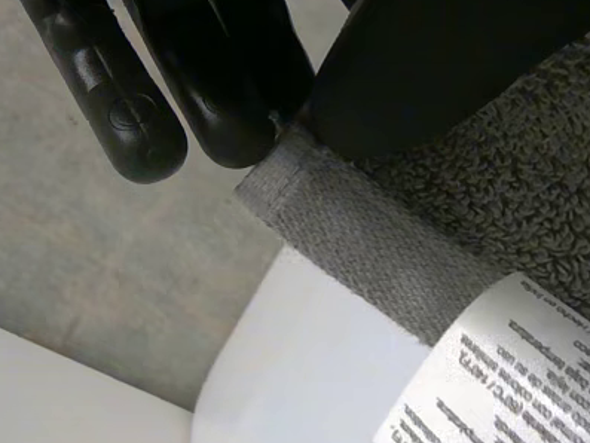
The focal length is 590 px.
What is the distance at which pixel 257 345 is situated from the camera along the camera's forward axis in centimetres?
48.1

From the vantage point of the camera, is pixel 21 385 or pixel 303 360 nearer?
pixel 303 360

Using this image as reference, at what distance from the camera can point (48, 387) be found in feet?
1.659

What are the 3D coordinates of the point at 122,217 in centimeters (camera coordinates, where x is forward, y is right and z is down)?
(53.6, -15.7, -0.4)

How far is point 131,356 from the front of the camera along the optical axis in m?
0.577

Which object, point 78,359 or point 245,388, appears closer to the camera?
point 245,388

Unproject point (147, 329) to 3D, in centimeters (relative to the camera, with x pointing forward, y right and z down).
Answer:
(57.1, -14.1, 10.2)

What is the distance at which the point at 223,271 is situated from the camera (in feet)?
1.846

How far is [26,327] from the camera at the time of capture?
554 millimetres

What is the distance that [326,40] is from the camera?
0.513m

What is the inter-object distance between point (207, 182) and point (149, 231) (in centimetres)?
7.0

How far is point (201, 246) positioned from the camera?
55.3 cm

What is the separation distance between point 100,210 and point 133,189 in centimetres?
3.5

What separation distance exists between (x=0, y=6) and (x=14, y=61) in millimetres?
45

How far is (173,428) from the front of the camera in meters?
0.545

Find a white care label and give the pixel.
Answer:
[572,421]

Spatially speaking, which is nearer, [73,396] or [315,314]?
[315,314]

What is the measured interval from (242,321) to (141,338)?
101mm
